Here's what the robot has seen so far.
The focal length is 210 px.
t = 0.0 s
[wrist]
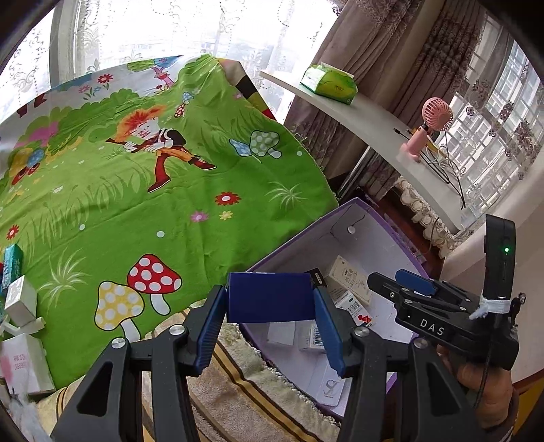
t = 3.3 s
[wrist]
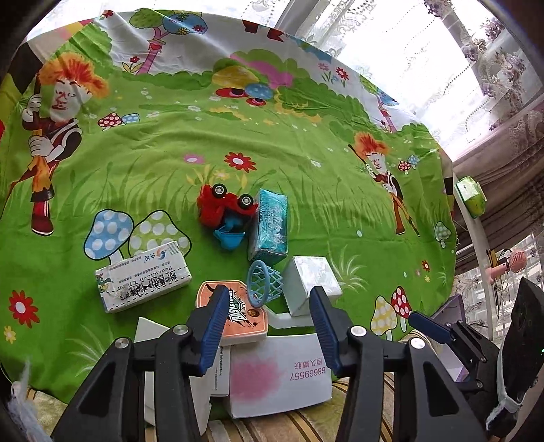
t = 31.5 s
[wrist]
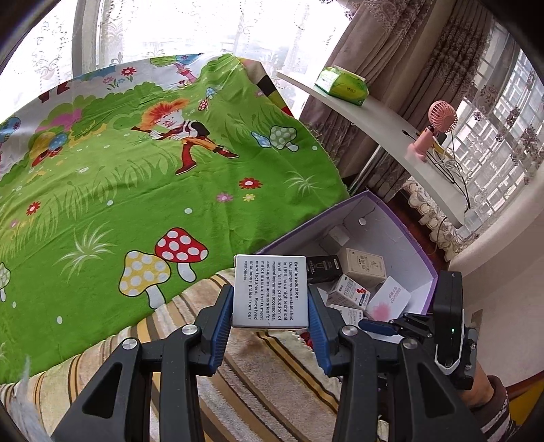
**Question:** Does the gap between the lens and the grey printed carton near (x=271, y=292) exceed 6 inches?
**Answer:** no

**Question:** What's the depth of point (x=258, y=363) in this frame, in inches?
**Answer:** 4.9 inches

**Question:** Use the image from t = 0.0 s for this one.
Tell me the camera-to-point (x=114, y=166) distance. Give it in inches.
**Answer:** 10.6 inches

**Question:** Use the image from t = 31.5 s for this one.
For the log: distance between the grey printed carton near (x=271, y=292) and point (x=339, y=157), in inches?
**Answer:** 50.6 inches

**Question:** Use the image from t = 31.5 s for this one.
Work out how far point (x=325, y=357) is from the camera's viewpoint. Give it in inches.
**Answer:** 2.7 inches

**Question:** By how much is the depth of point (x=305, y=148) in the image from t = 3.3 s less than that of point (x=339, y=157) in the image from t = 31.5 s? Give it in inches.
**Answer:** 34.5 inches

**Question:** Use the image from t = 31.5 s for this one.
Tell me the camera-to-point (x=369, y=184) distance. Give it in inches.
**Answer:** 55.0 inches

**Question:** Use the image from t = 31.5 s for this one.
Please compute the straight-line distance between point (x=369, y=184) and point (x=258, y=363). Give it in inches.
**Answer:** 61.1 inches

